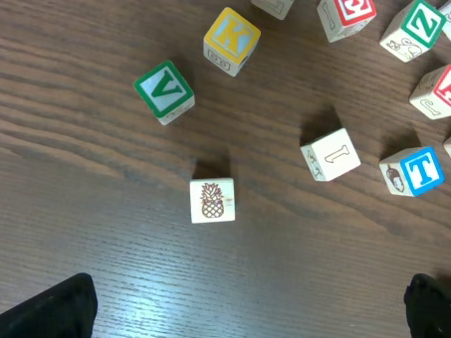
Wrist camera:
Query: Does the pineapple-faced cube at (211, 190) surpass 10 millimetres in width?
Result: yes
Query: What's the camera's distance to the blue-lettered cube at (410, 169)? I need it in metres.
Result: 0.245 metres
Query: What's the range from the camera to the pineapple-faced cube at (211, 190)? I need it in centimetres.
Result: 22.3 centimetres
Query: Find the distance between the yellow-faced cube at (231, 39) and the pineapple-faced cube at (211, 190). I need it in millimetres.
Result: 105 millimetres
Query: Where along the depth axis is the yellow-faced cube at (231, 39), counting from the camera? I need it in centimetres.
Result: 22.3 centimetres
